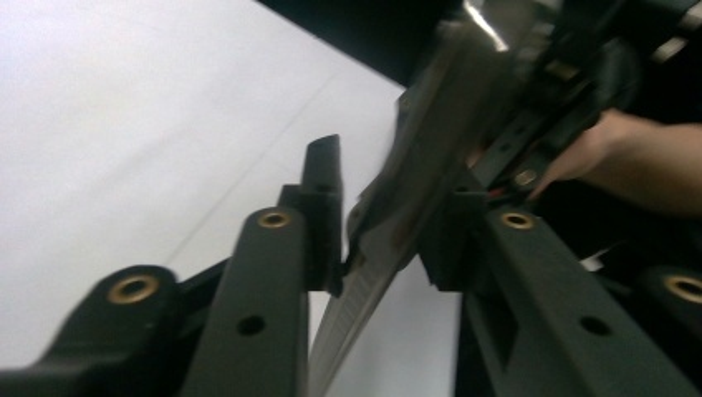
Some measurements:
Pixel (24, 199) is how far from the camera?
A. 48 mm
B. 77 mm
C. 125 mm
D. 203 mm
D
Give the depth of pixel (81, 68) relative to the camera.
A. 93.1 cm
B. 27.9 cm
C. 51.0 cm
B
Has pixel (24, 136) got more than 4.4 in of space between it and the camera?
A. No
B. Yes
B
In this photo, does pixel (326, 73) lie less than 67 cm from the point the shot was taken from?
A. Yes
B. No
A
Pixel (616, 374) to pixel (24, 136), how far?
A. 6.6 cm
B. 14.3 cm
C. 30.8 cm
C
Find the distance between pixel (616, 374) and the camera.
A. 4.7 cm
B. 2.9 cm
A
